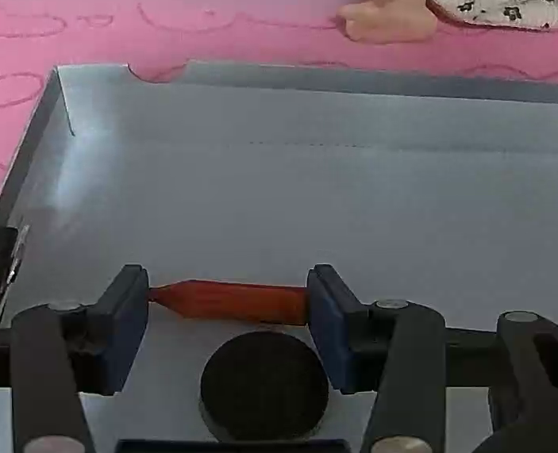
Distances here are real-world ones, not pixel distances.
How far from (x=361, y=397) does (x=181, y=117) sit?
116mm

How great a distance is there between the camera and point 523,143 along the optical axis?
219 mm

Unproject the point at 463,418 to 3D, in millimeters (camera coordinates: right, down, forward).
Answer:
(52, 55, 156)

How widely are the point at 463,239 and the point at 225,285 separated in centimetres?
8.2

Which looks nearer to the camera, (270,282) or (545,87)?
(270,282)

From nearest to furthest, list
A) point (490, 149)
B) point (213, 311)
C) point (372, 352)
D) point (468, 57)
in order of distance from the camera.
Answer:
1. point (372, 352)
2. point (213, 311)
3. point (490, 149)
4. point (468, 57)

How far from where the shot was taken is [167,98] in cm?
20.4

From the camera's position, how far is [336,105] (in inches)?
8.18

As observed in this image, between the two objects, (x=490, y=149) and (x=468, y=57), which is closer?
(x=490, y=149)

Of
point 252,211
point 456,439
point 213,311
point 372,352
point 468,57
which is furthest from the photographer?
point 468,57

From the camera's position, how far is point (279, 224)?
19.5cm

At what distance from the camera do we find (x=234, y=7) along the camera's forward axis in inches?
11.14

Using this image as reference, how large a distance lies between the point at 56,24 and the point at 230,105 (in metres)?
0.13

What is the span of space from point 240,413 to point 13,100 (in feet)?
0.56

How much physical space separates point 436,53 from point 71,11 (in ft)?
0.61

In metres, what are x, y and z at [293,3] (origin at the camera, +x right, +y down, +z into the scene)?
(0.008, -0.111, 0.282)

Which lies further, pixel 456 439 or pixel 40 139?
pixel 40 139

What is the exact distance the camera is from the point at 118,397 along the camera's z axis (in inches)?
6.10

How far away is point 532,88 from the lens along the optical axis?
20.9 centimetres

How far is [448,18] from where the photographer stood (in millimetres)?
286

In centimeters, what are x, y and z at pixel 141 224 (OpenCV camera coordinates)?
(-4.5, 0.0, 19.1)

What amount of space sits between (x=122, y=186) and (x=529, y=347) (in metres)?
0.15

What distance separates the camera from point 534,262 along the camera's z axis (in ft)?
0.63
